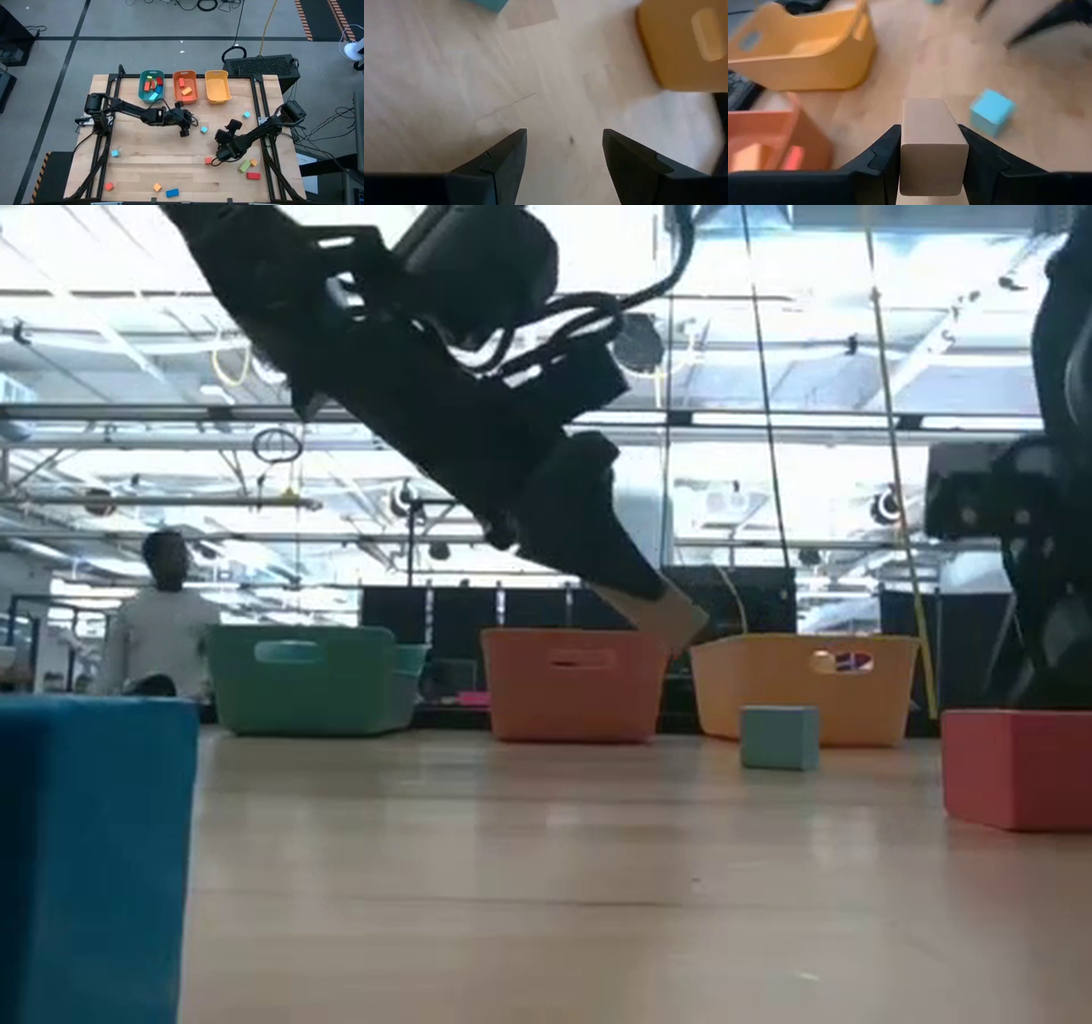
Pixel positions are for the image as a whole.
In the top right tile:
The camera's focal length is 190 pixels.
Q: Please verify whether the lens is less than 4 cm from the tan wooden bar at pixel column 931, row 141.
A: nope
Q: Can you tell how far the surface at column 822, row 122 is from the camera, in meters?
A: approx. 0.248 m
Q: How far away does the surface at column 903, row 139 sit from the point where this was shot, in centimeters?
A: approx. 8.2 cm
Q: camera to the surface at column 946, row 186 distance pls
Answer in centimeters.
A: approx. 8.7 cm
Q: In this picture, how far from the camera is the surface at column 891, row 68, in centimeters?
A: approx. 27.3 cm
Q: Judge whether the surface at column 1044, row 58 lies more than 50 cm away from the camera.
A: nope
